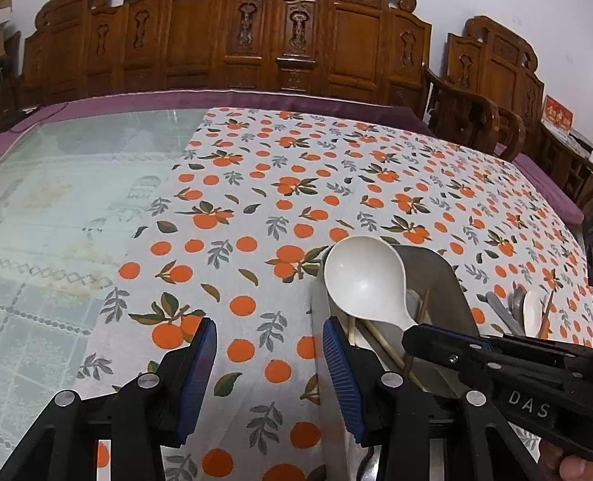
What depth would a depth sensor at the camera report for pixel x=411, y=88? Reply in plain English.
I'd say 1130 millimetres.
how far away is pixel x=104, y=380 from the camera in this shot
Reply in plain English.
169 millimetres.
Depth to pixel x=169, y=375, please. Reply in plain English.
77 millimetres.
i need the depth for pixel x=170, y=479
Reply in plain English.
About 130 millimetres.
